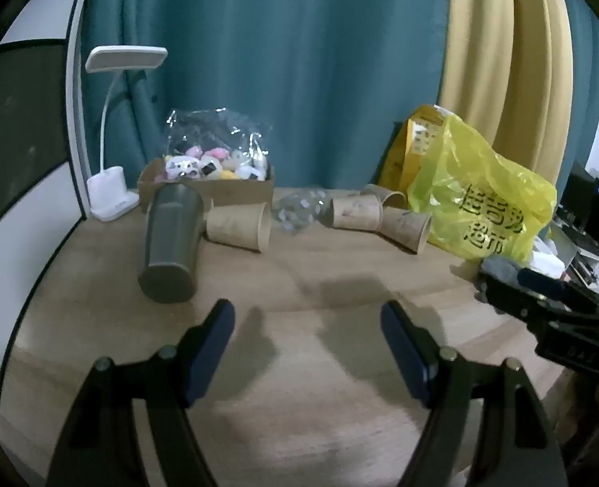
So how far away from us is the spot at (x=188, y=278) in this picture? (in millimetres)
roughly 246 mm
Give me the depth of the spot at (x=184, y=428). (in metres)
roughly 0.046 m
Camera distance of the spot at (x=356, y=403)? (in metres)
roughly 0.196 m
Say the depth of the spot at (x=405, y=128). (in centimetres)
roughly 47.7 cm
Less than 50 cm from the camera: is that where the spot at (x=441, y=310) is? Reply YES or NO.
YES
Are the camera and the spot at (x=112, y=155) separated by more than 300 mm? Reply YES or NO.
YES
